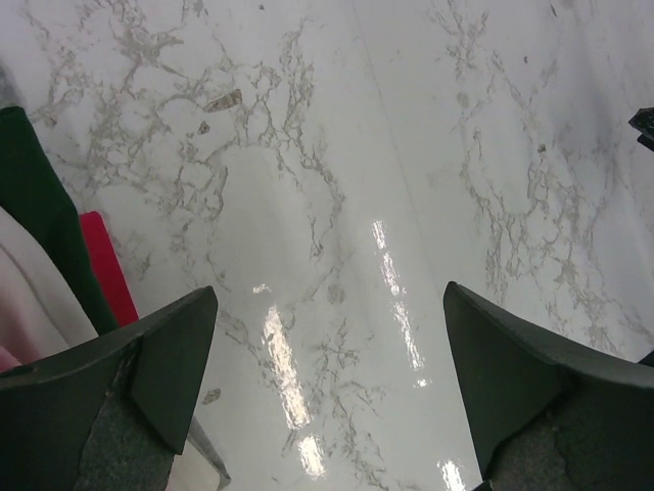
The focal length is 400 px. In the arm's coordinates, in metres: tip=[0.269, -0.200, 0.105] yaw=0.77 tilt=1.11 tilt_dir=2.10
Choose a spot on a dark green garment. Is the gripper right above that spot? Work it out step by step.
Dark green garment: pixel (35, 198)
Going straight down, the gripper lands at: (260, 305)
Gap right in the image ≈ -0.100 m
Gap up in the image ≈ 0.035 m
Image right, in the arm's axes = (cos(yaw), sin(yaw)) = (cos(0.77), sin(0.77)) = (0.718, 0.696)
Image up, in the arm's axes = (-sin(yaw), cos(yaw)) = (-0.696, 0.718)
Move = gap right · image right + gap up · image up = -0.100 · (0.718, 0.696) + 0.035 · (-0.696, 0.718) = (-0.096, -0.044) m
New position = tip + move = (0.269, -0.200) + (-0.096, -0.044) = (0.173, -0.244) m
Distance to move = √((-0.096)² + (-0.044)²) = 0.106 m
Lined up (within 0.02 m)? 0.106 ≥ 0.02, so no
